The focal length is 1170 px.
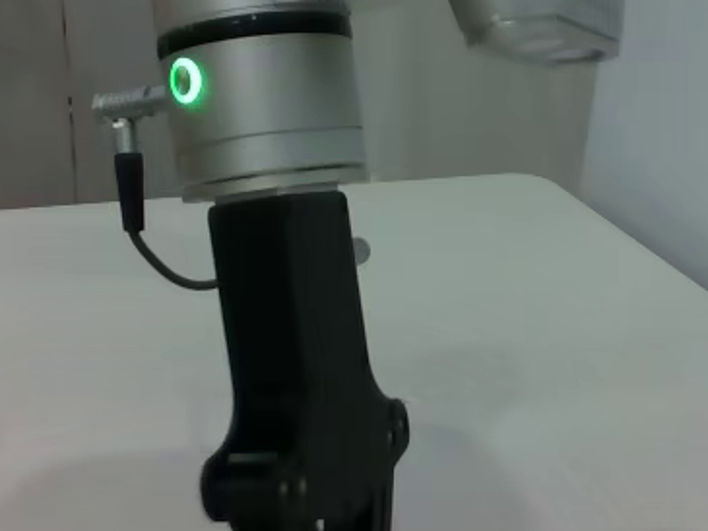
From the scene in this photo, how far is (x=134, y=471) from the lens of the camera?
50.9cm

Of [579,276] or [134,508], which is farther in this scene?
[579,276]

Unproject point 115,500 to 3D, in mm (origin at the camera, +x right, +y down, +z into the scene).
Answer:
(-97, 97, 490)

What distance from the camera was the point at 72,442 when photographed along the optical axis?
1.727 feet

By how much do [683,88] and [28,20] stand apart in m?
1.275

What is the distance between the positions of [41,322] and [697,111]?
17.03 inches

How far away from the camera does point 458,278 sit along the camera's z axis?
70.1 cm

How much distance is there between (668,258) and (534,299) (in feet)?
0.569

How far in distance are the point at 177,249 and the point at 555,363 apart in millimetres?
242

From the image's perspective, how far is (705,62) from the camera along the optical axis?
2.466ft

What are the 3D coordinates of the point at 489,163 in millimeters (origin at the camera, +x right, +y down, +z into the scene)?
(152, -115, 1310)

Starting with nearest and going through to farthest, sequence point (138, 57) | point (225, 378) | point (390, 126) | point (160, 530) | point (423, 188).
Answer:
point (160, 530)
point (225, 378)
point (423, 188)
point (390, 126)
point (138, 57)

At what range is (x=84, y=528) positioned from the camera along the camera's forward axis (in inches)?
18.70

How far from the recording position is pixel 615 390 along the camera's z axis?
1.940ft

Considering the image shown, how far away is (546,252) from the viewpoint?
0.741 m

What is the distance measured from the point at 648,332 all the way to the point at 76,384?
308mm

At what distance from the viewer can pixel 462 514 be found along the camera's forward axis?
1.618 feet

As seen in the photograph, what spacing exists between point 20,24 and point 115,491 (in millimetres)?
1440

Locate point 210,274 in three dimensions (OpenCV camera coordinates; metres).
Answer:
(-0.083, 0.005, 0.684)

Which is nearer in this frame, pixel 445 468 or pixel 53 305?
pixel 445 468

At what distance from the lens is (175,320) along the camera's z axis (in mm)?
633

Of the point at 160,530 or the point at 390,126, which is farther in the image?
the point at 390,126

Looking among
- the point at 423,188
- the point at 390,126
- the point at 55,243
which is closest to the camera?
the point at 55,243
